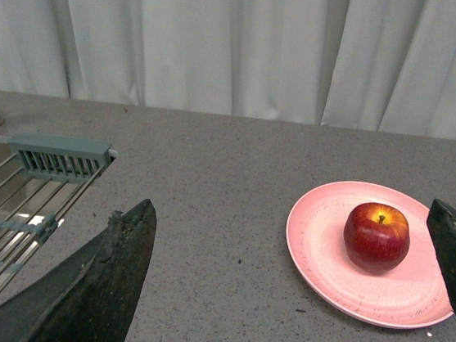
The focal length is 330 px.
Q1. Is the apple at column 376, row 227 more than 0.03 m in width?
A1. yep

